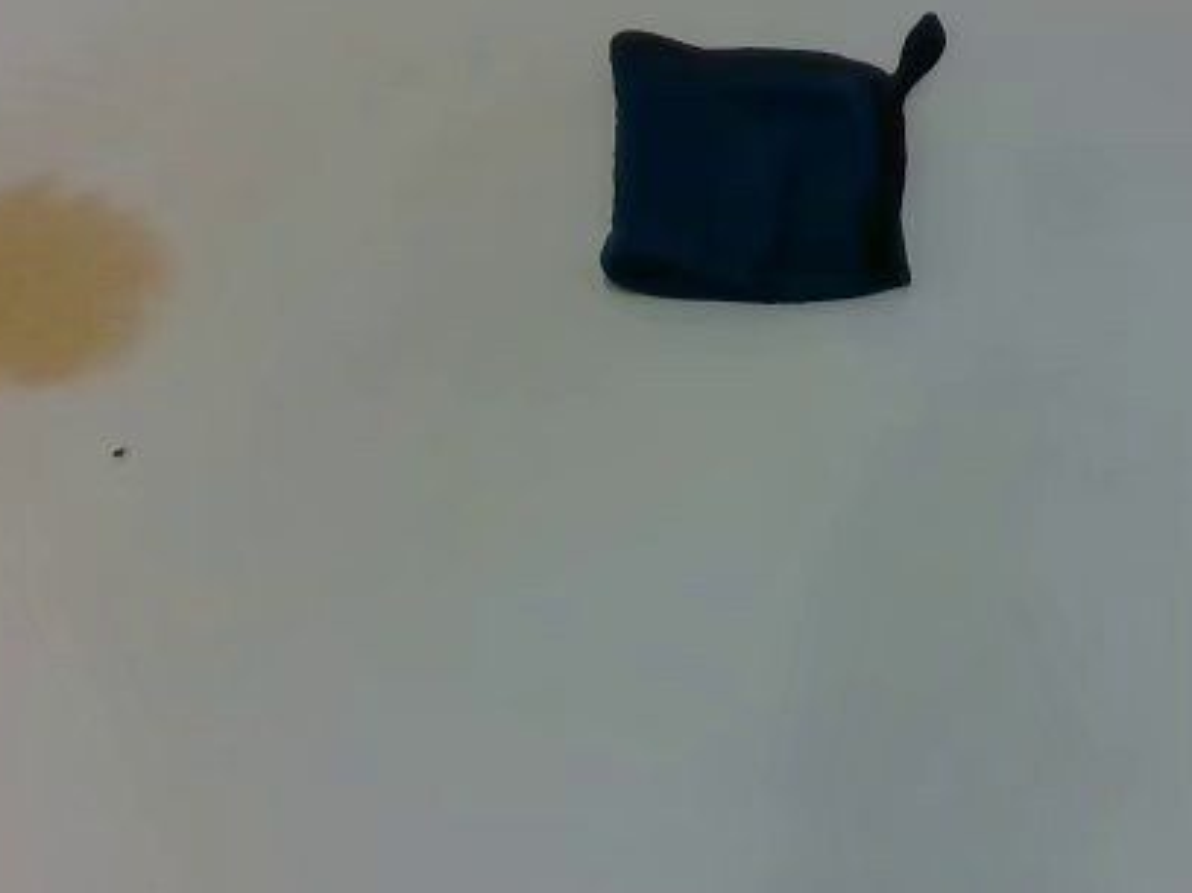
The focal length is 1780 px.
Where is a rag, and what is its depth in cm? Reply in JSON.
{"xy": [757, 171], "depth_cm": 63.2}
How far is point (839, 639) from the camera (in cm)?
53.7
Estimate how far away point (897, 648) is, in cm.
53.6
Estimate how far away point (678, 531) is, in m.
0.559
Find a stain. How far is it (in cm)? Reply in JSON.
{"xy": [1, 291], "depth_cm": 61.3}
